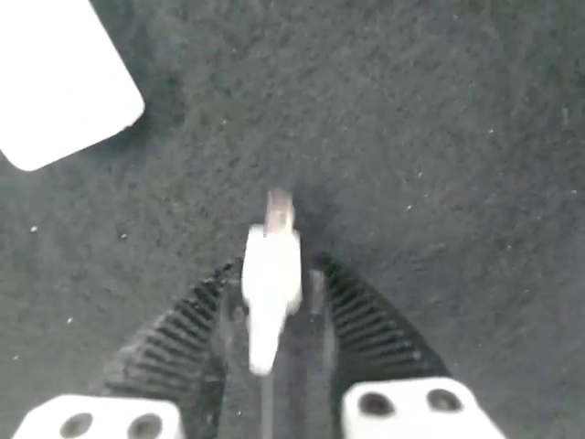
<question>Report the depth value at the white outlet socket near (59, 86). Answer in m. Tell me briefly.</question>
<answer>Roughly 0.092 m.</answer>
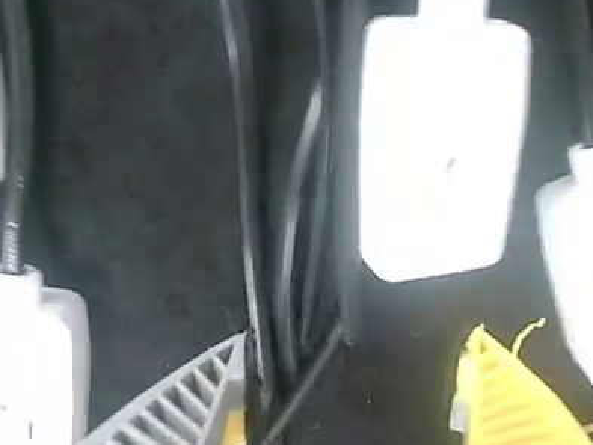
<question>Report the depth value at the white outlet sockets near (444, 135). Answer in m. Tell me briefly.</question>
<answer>Roughly 0.127 m.</answer>
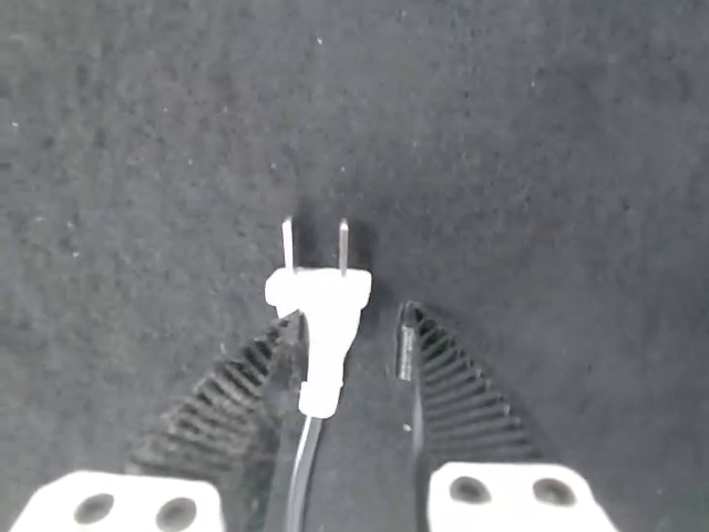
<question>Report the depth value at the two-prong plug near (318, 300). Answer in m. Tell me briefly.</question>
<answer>Roughly 0.115 m.</answer>
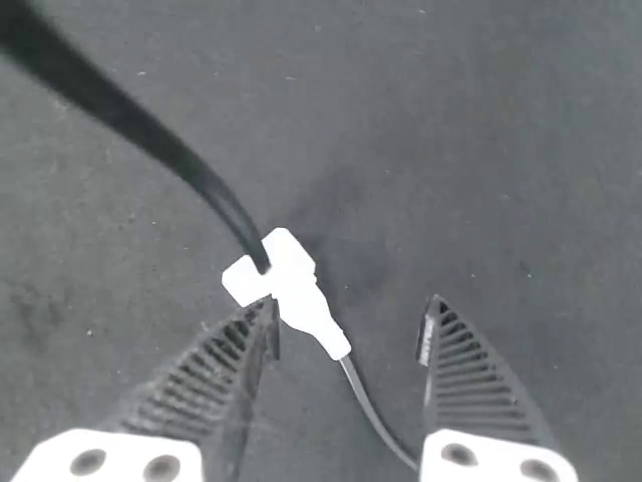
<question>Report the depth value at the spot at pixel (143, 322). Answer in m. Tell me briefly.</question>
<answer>Roughly 0.193 m.</answer>
